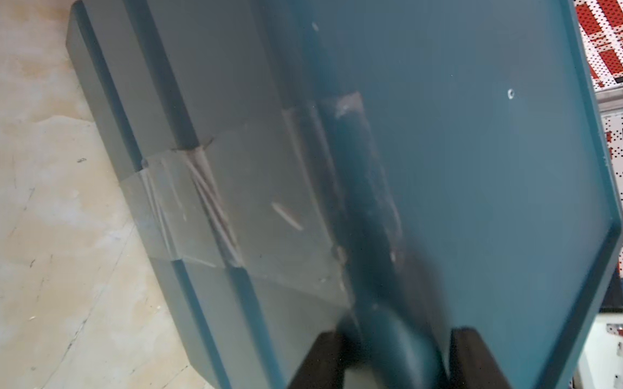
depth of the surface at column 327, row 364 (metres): 0.08
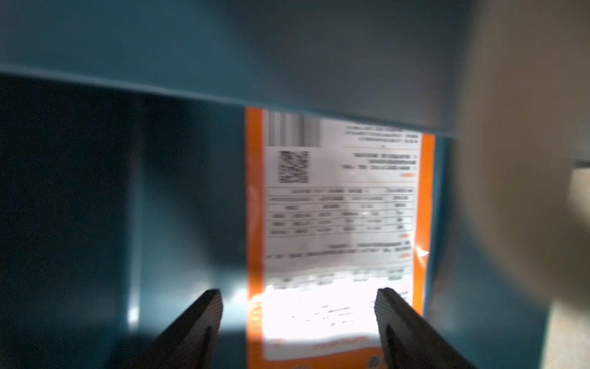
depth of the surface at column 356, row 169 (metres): 0.14
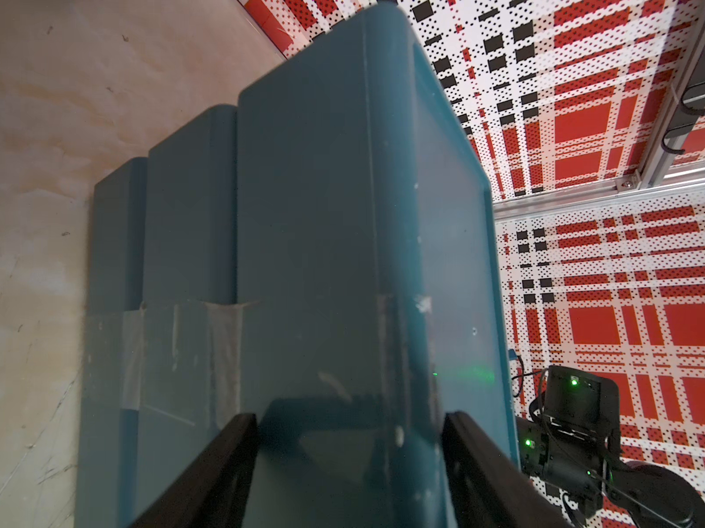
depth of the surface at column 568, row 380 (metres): 0.37
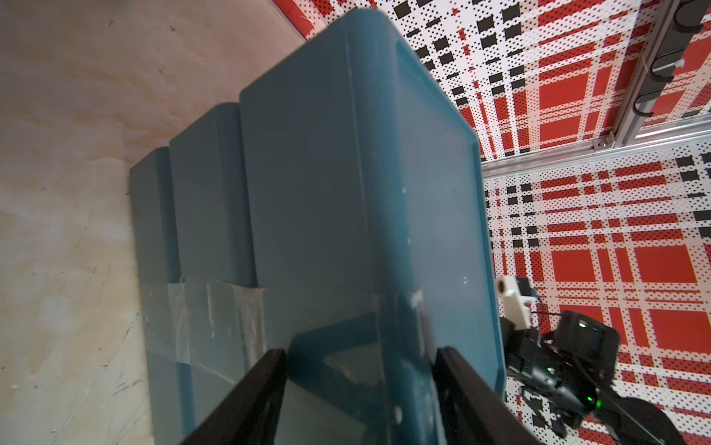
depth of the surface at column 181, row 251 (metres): 0.15
